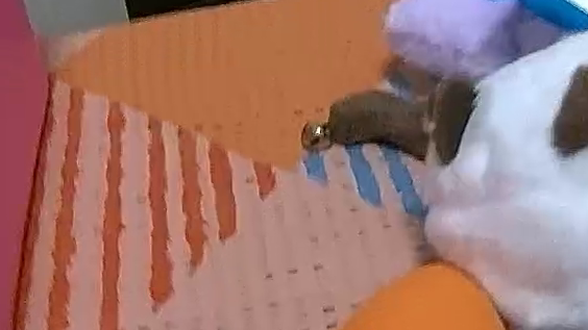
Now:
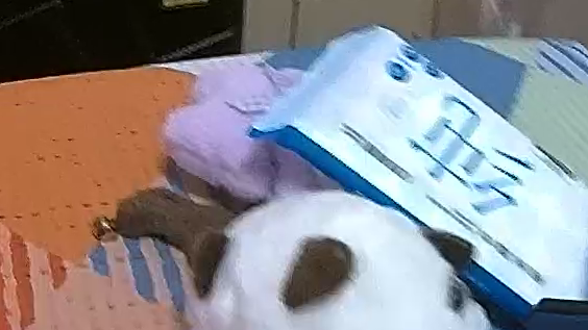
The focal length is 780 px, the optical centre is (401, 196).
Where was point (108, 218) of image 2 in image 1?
[323, 123]
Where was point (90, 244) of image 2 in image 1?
[302, 151]
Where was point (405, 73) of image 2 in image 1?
out of view
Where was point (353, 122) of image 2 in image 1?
out of view
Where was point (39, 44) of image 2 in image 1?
hidden
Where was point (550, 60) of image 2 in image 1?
out of view
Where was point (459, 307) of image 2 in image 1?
out of view
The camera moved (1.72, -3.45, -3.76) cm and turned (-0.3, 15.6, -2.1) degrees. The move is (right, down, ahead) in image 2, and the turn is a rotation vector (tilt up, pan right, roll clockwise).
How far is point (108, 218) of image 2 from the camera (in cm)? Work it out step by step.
In image 1: (323, 123)
Lens distortion: too large to triangulate
Depth ≈ 27.1 cm
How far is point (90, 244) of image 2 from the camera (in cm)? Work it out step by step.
In image 1: (302, 151)
Lens distortion: too large to triangulate
Depth ≈ 25.9 cm
